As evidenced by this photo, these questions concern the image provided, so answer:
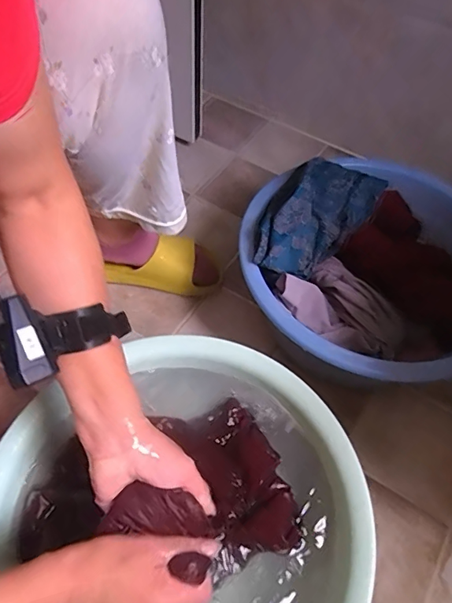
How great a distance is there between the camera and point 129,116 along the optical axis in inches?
15.68

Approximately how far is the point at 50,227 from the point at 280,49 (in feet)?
2.383

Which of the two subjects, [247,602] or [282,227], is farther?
[282,227]

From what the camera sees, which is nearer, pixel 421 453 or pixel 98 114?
pixel 98 114

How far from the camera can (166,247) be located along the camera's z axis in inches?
28.05

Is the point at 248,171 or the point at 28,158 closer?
the point at 28,158

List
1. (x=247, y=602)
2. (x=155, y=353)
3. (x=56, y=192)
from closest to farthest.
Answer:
1. (x=56, y=192)
2. (x=247, y=602)
3. (x=155, y=353)

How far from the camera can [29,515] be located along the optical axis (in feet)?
1.549

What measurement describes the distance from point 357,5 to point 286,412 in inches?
27.57

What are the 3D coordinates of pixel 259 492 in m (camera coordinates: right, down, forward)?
(0.036, 0.205, 0.487)

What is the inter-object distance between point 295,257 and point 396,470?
0.311 m

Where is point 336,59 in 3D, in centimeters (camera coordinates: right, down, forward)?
(21.1, -46.1, 87.0)

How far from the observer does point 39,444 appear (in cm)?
50.0

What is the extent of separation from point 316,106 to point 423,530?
31.50 inches

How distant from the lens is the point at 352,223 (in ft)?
2.026

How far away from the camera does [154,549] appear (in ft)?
1.213

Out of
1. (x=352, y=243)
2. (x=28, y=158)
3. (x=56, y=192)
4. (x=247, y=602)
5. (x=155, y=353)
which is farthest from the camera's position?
(x=352, y=243)

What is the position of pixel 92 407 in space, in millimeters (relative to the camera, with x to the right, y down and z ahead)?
(-111, 88, 378)

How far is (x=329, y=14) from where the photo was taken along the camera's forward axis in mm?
812

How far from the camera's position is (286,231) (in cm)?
58.4

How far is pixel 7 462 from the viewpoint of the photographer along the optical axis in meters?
0.471

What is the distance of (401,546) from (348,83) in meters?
0.802

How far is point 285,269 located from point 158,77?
277 millimetres
